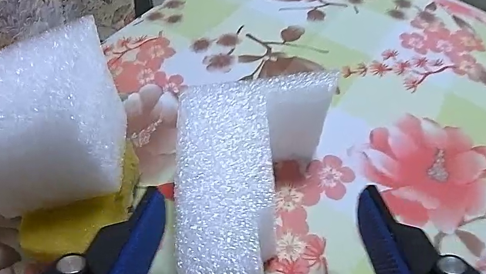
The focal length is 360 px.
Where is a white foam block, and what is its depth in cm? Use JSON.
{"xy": [225, 194], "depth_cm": 11.6}
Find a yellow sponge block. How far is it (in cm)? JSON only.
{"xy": [49, 234], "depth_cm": 12.5}
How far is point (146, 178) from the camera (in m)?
0.180
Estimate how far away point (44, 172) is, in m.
0.112
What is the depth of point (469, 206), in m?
0.158
